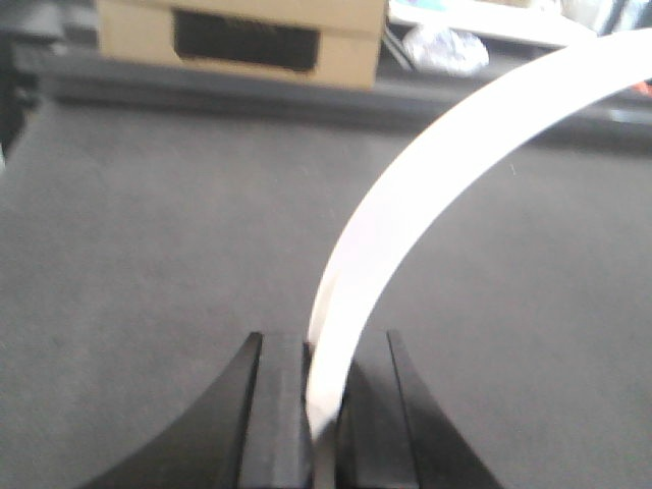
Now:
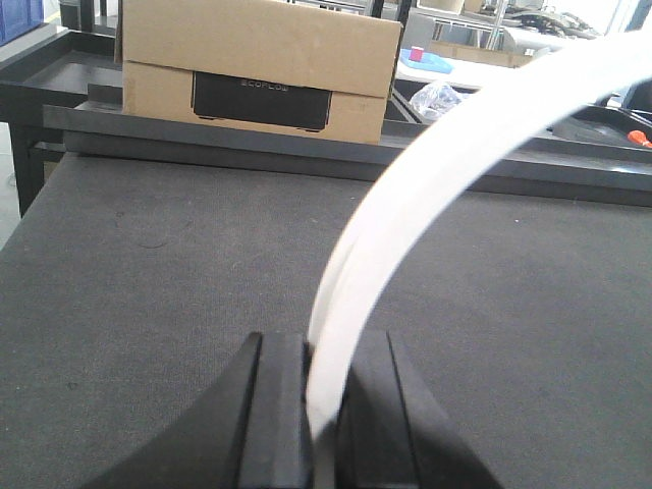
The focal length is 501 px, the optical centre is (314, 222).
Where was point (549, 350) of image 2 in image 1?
[544, 301]
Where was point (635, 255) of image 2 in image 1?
[631, 204]
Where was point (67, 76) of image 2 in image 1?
[40, 15]
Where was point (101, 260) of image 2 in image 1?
[84, 212]
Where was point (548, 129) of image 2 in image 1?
hidden
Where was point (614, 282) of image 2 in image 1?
[610, 232]
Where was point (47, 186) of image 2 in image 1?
[26, 134]
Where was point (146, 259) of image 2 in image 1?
[131, 210]
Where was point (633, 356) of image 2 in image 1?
[627, 306]
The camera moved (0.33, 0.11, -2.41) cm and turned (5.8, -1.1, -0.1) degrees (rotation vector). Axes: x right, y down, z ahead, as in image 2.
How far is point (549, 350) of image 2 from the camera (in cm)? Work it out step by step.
In image 1: (544, 301)
Lens distortion: small
Corrected for the turn = (544, 301) rotated by (-5.8, 1.1, 0.1) degrees = (561, 355)
Parallax in x = 561 - 549 = 12 px
Pixels from centre = 561 - 314 = 247 px
Depth = (focal length * move right - pixels from centre * move ahead) / parallax = (501 * 0.33 - 247 * (-2.41)) / 12 = (165.33 - (-595.27)) / 12 = 760.6 / 12 = 63.4 cm
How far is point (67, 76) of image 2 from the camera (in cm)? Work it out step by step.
In image 1: (40, 15)
Lens distortion: small
Corrected for the turn = (40, 15) rotated by (-5.8, 1.1, 0.1) degrees = (62, 73)
Parallax in x = 62 - 67 = -5 px, too small to triangulate
Depth by eye ~ 143.2 cm
